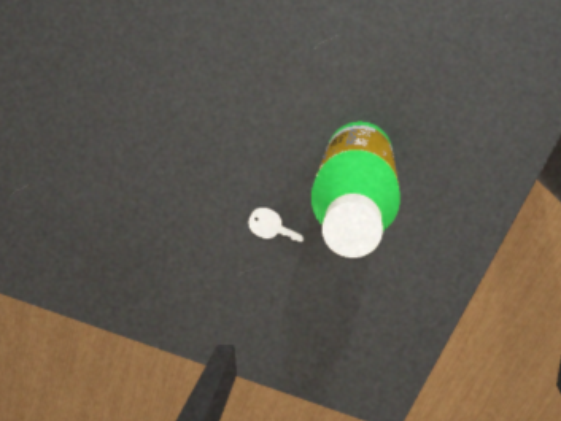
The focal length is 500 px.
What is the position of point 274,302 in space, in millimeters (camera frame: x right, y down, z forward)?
(-4, 83, 450)

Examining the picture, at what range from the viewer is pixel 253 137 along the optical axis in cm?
39.9

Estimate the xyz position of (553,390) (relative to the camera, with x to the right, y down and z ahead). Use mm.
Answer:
(709, 466, 1221)

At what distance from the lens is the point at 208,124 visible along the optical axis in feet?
1.318

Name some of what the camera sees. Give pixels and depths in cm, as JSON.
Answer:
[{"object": "key", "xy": [270, 224], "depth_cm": 41.9}, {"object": "bottle", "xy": [356, 189], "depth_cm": 26.0}]

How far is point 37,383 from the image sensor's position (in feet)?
4.907

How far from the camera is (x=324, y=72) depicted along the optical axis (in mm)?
371

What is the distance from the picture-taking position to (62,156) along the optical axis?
0.434m

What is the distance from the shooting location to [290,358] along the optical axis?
469 mm

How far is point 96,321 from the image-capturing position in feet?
1.609

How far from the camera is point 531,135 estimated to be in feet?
1.178
